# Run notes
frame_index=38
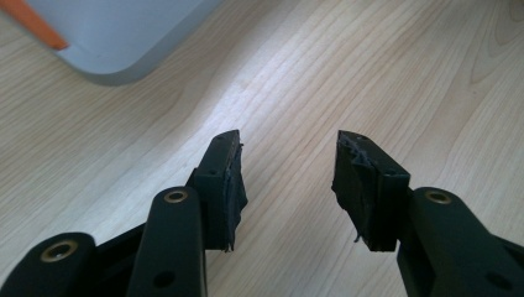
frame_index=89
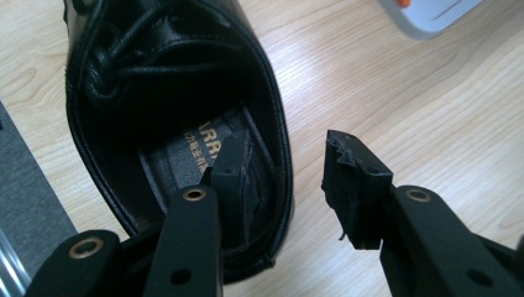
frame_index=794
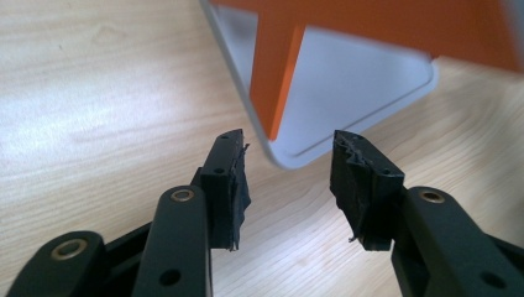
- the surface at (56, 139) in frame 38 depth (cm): 12.9
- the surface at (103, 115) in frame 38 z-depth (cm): 13.5
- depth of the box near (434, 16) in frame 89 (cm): 20.5
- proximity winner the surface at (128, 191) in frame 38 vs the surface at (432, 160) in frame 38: surface at (128, 191) in frame 38
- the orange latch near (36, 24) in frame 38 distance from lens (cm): 11.9
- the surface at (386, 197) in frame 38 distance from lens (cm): 7.3
